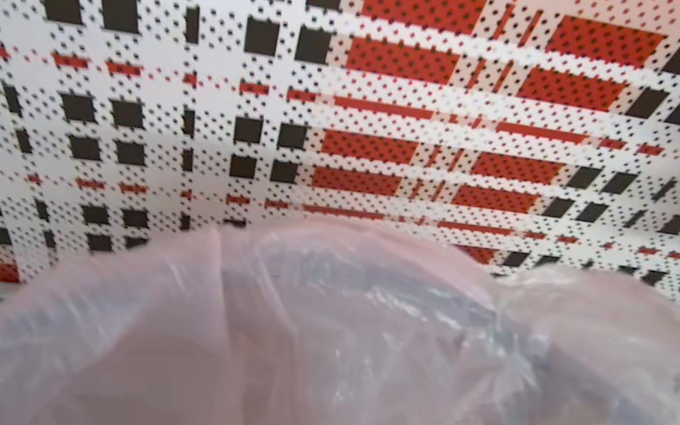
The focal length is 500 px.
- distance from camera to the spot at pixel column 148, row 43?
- 27.5 centimetres
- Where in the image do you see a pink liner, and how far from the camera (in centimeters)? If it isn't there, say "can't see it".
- column 345, row 303, 13.4 centimetres
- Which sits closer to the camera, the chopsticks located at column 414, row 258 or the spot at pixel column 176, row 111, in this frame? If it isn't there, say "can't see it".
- can't see it
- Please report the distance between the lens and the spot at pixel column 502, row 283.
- 13.9 centimetres
